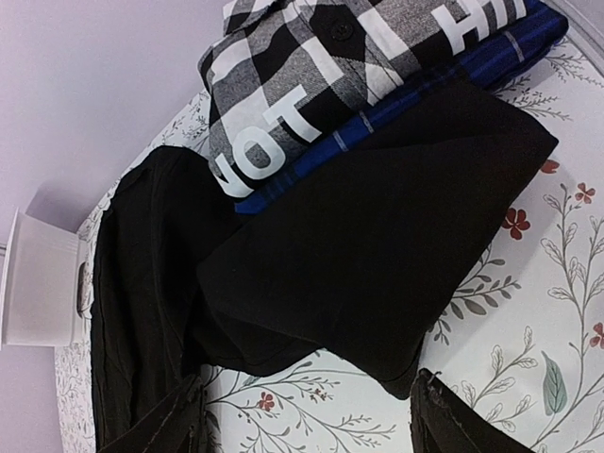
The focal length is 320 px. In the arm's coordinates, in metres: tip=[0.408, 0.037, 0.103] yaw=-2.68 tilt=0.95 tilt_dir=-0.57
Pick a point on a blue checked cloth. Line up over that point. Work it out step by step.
Blue checked cloth: pixel (512, 51)
Going straight down, the gripper lands at: (368, 371)
Offset right in the image ≈ 0.103 m
Offset up in the image ≈ 0.155 m
Image right, in the arm's axes = (cos(yaw), sin(yaw)) = (cos(-2.68), sin(-2.68)) = (-0.895, -0.445)
Image up, in the arm's axes = (-sin(yaw), cos(yaw)) = (0.445, -0.895)
Move = offset right * image right + offset up * image up = 0.103 * (-0.895, -0.445) + 0.155 * (0.445, -0.895) = (-0.023, -0.185) m
Goal = tip + move = (0.408, 0.037) + (-0.023, -0.185) = (0.385, -0.148) m
Distance to move = sqrt((-0.023)^2 + (-0.185)^2) = 0.186 m
Lined up to begin with (within 0.02 m)? 0.186 >= 0.02, so no
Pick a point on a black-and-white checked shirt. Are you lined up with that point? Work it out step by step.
Black-and-white checked shirt: pixel (294, 66)
Going straight down, the gripper lands at: (368, 371)
Offset right in the image ≈ -0.018 m
Offset up in the image ≈ 0.162 m
Image right, in the arm's axes = (cos(yaw), sin(yaw)) = (cos(-2.68), sin(-2.68)) = (-0.895, -0.445)
Image up, in the arm's axes = (-sin(yaw), cos(yaw)) = (0.445, -0.895)
Move = offset right * image right + offset up * image up = -0.018 * (-0.895, -0.445) + 0.162 * (0.445, -0.895) = (0.088, -0.137) m
Goal = tip + move = (0.408, 0.037) + (0.088, -0.137) = (0.496, -0.100) m
Distance to move = sqrt(0.088^2 + (-0.137)^2) = 0.163 m
Lined up (within 0.02 m)? 0.163 >= 0.02, so no
